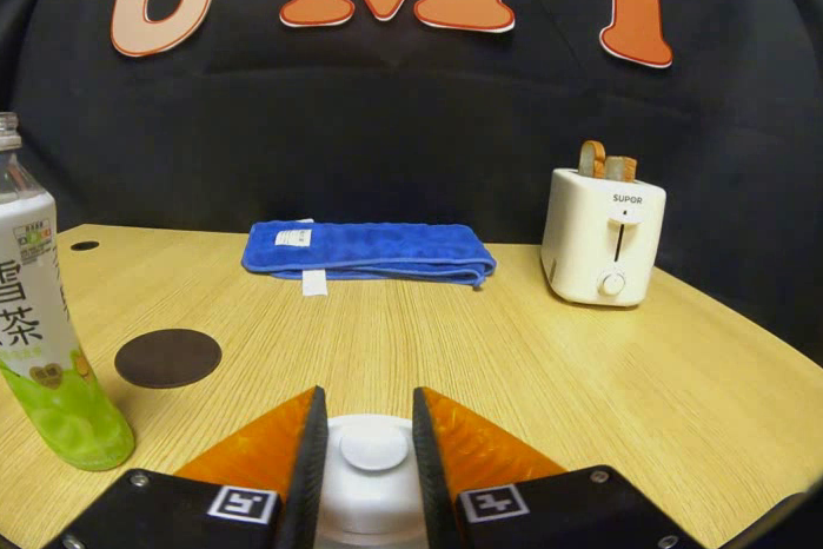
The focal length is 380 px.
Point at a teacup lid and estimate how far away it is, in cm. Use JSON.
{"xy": [373, 447], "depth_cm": 12.6}
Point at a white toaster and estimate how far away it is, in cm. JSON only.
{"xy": [602, 237], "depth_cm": 38.3}
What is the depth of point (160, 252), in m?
0.597
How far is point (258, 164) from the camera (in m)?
0.665
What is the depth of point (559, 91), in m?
0.547
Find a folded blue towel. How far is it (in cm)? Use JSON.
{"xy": [367, 251], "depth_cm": 56.9}
